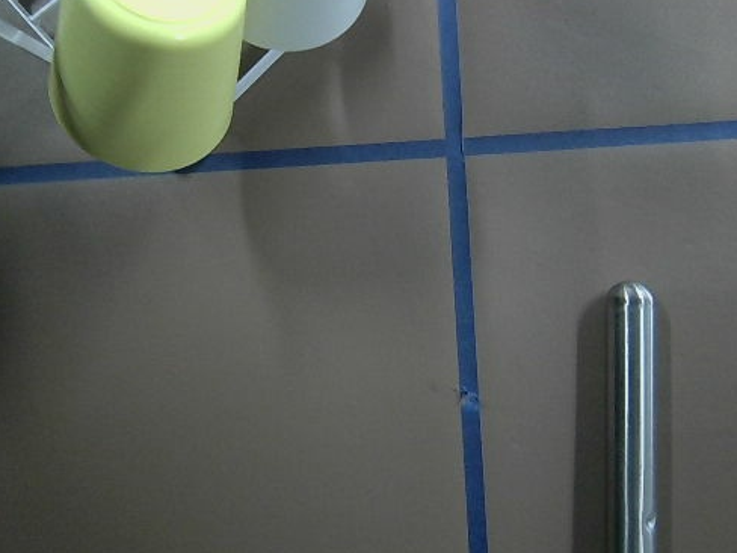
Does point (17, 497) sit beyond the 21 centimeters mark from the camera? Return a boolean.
True
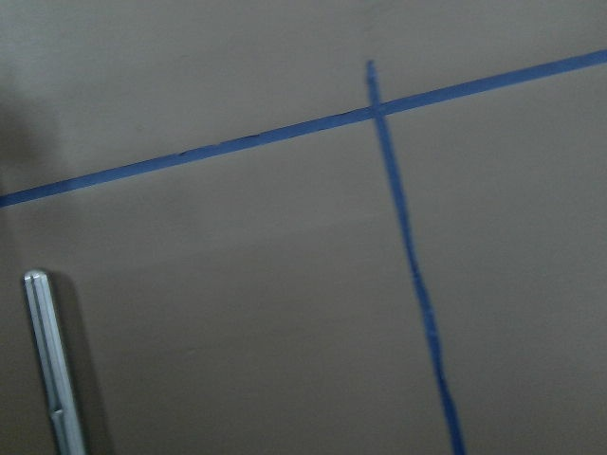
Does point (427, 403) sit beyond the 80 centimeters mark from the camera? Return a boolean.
False
